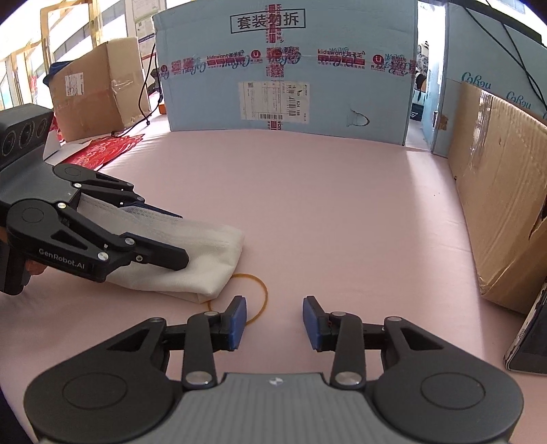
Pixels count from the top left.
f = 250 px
What distance separates the surface at (x=313, y=272) from the camera?
~195 millimetres

Compared with the surface at (x=229, y=189), is the surface at (x=428, y=363) farther from the camera? Return a boolean.
false

Let me know the depth of the surface at (x=210, y=172).
~326 millimetres

